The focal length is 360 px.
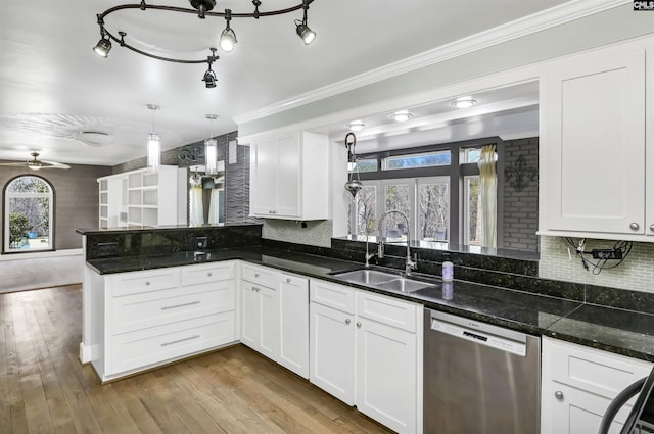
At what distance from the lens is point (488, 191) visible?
4.86 m

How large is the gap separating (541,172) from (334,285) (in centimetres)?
149

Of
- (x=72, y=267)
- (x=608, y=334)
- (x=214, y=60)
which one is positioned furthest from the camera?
(x=72, y=267)

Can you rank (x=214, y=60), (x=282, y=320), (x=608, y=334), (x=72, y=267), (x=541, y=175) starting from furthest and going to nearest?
(x=72, y=267)
(x=282, y=320)
(x=214, y=60)
(x=541, y=175)
(x=608, y=334)

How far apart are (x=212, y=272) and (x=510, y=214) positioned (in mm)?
3802

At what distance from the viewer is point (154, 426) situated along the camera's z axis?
2.37m

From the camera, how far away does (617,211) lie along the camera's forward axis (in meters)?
1.71

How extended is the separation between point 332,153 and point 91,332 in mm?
2776

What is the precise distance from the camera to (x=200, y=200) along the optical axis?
5.86 metres

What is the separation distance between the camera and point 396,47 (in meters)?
2.44

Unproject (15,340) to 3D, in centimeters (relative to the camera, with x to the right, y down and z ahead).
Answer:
(-325, 129, 378)

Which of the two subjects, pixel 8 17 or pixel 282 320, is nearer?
pixel 8 17

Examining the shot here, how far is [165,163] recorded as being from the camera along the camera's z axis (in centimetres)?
674

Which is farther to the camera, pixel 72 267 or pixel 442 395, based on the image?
pixel 72 267

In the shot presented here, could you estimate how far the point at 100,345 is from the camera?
9.81 ft

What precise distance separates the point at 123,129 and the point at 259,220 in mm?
2452

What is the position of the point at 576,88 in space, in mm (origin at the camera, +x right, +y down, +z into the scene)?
(1265, -652, 1830)

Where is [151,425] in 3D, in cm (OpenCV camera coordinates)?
(-115, 137, 238)

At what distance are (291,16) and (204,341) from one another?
2.86 metres

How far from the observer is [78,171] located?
32.6ft

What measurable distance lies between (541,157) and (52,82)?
3.87 meters

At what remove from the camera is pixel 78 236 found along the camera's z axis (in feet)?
32.7

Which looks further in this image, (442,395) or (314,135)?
(314,135)
